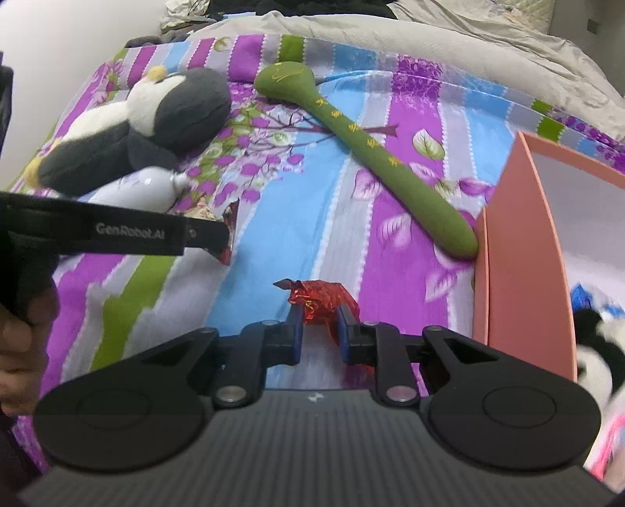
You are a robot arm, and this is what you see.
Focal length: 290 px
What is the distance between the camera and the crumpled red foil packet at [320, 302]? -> Approximately 142 millimetres.
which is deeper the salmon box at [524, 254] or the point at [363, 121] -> The point at [363, 121].
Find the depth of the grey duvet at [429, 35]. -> Approximately 413 millimetres.
